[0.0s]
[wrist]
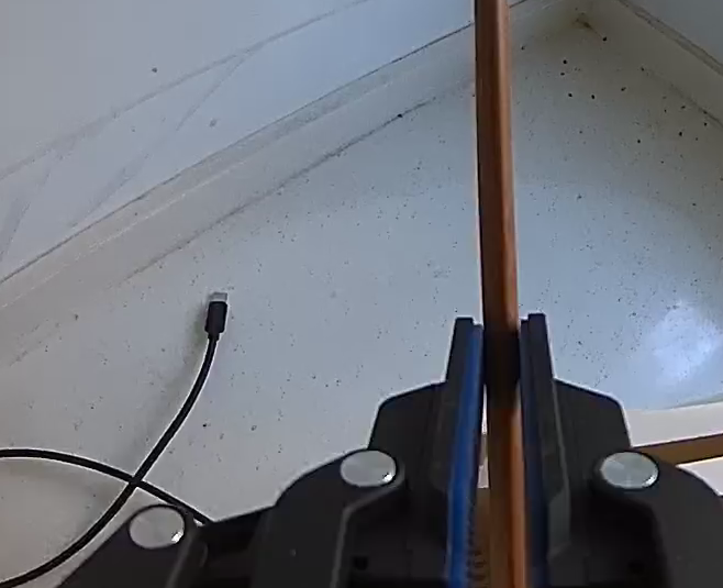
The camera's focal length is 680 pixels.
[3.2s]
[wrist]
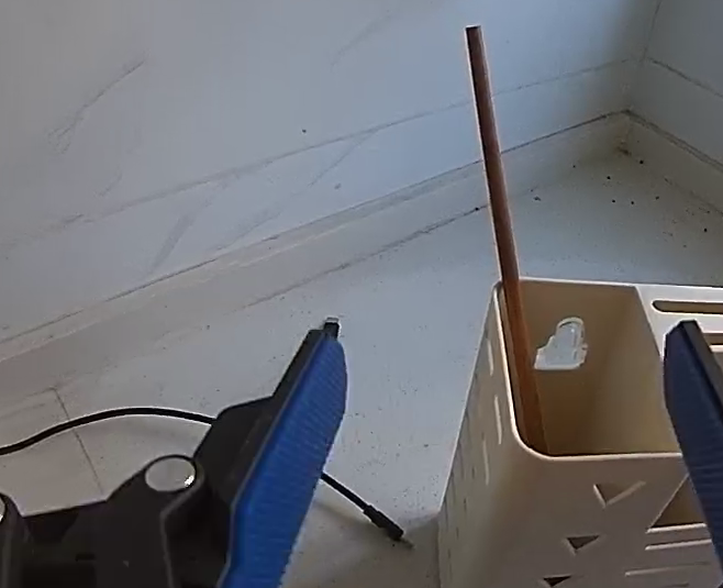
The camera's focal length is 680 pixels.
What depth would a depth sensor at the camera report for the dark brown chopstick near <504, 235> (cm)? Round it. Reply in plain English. The dark brown chopstick near <504, 235> lies at roughly 22 centimetres from the camera.
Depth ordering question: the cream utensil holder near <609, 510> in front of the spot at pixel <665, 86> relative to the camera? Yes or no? Yes.
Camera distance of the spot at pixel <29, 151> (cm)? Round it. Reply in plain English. From the viewpoint of this photo, the spot at pixel <29, 151> is 30 centimetres away.
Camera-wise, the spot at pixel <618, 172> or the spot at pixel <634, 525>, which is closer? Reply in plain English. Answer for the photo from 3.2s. Between the spot at pixel <634, 525> and the spot at pixel <618, 172>, the nearer to the camera turns out to be the spot at pixel <634, 525>.
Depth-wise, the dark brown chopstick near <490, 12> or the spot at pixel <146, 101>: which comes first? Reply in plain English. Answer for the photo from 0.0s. The dark brown chopstick near <490, 12> and the spot at pixel <146, 101> differ in depth, and the closer of them is the dark brown chopstick near <490, 12>.
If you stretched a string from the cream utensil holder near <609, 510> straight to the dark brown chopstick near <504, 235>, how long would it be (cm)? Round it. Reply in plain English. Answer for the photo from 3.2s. Straight-line distance, the cream utensil holder near <609, 510> to the dark brown chopstick near <504, 235>: 10 centimetres.
